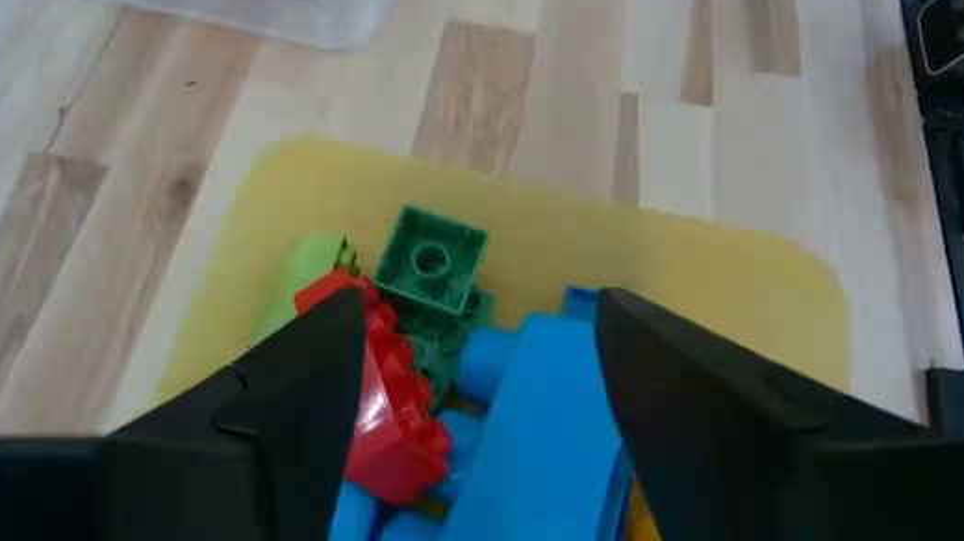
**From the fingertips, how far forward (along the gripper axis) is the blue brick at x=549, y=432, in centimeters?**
4.8 cm

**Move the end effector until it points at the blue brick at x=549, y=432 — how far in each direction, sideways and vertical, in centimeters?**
2.5 cm to the right; 6.6 cm down

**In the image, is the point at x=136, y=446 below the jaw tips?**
yes

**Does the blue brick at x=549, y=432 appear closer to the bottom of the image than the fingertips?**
yes

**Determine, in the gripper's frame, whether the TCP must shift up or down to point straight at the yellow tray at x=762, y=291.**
down

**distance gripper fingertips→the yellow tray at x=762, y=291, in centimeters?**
20.2 cm

